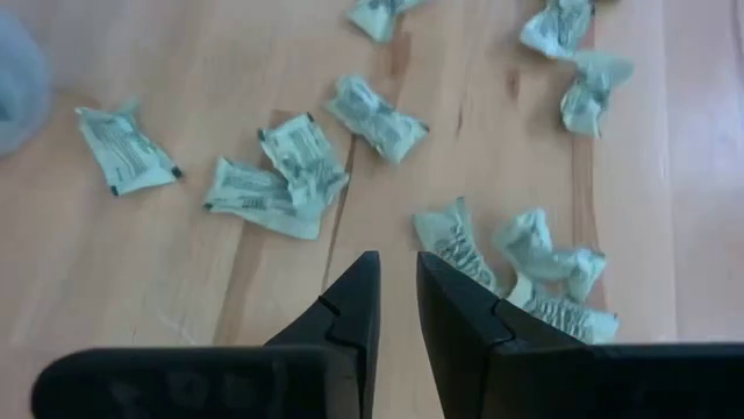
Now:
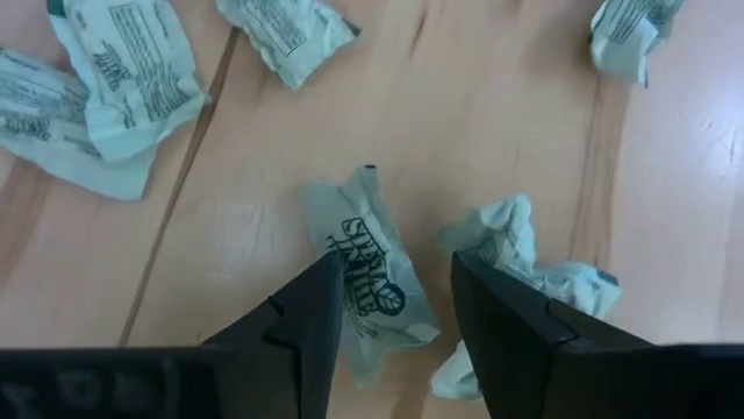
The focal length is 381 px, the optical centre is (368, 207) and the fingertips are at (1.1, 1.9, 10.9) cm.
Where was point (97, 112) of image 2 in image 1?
[294, 190]
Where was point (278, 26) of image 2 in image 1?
[384, 132]
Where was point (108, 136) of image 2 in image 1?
[302, 203]
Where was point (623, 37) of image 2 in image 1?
[581, 112]
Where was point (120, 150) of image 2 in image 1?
[311, 210]
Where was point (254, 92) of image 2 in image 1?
[370, 169]
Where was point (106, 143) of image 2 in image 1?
[302, 207]
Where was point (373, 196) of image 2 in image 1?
[463, 215]
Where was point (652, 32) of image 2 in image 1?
[597, 107]
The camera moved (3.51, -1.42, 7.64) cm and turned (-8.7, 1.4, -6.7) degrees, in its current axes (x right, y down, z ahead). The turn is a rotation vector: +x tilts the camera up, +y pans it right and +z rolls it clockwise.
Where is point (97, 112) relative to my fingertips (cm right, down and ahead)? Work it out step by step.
In image 1: (294, 190)
Lens distortion: small
Without the rotation = (294, 190) rotated by (8.7, -1.4, 6.7) degrees = (289, 122)
Shift in x = 289 - 97 = 192 px
Pixels from centre = 289 - 368 = -79 px
Depth = (focal length · move right - pixels from centre · move ahead) / shift = (381 · 3.51 - (-79) · 7.64) / 192 = (1337.31 - (-603.56)) / 192 = 1940.87 / 192 = 10.1 cm
Right of the camera = (x - centre x) · depth / focal length = (97 - 368) · 10.1 / 381 = -7.2 cm
Down from the camera = (y - centre y) · depth / focal length = (112 - 207) · 10.1 / 381 = -2.5 cm
Offset = (right, down, depth) - fingertips = (-7.2, -2.5, 10.1) - (1.1, 1.9, 10.9) = (-8.3, -4.4, -0.8) cm
Between the fingers? no
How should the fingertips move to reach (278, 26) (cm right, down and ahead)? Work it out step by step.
In image 1: (384, 132)
Lens distortion: small
Without the rotation = (384, 132) rotated by (8.7, -1.4, 6.7) degrees = (388, 72)
Shift in x = 388 - 278 = 110 px
Pixels from centre = 388 - 368 = 20 px
Depth = (focal length · move right - pixels from centre · move ahead) / shift = (381 · 3.51 - 20 · 7.64) / 110 = (1337.31 - 152.8) / 110 = 1184.51 / 110 = 10.8 cm
Right of the camera = (x - centre x) · depth / focal length = (278 - 368) · 10.8 / 381 = -2.6 cm
Down from the camera = (y - centre y) · depth / focal length = (26 - 207) · 10.8 / 381 = -5.1 cm
Offset = (right, down, depth) - fingertips = (-2.6, -5.1, 10.8) - (1.1, 1.9, 10.9) = (-3.7, -7.0, -0.1) cm
Between the fingers? no
